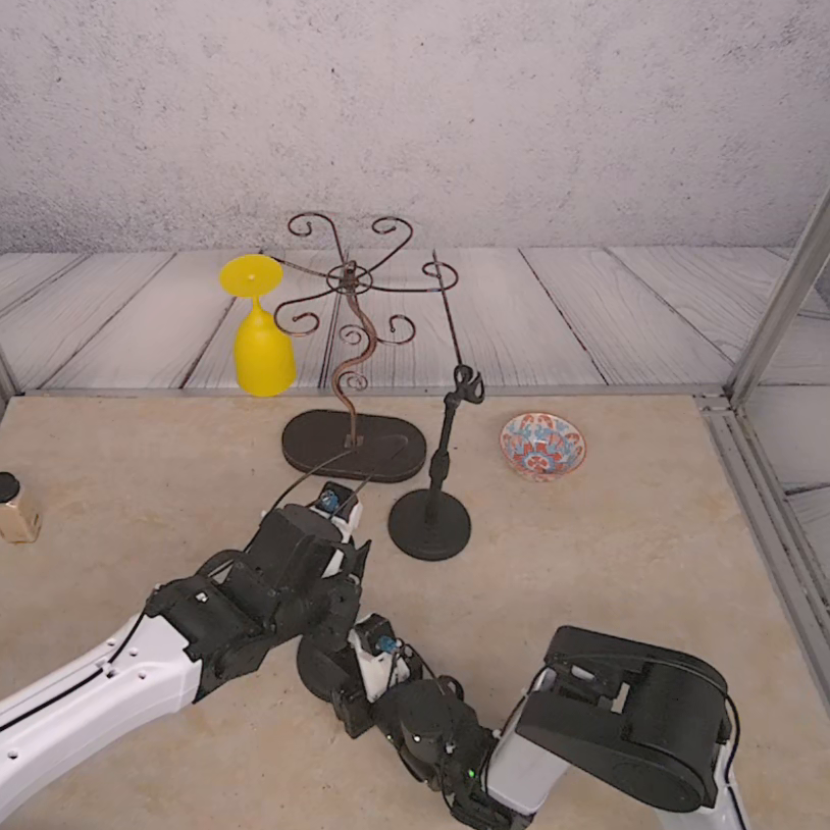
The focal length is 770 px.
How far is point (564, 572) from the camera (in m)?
1.03
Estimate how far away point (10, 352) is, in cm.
121.6
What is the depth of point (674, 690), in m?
0.53
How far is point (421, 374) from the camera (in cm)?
125.3
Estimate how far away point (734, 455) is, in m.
1.18
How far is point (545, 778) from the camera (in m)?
0.64
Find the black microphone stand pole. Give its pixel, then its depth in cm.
(468, 385), 91.1 cm
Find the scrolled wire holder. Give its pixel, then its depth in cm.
(296, 314), 86.1 cm
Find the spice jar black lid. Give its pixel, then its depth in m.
(1, 487), 0.997 m
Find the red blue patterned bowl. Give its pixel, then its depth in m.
(542, 447), 1.140 m
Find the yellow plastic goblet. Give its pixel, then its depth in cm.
(265, 358), 98.1 cm
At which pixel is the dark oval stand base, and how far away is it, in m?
(306, 422), 1.187 m
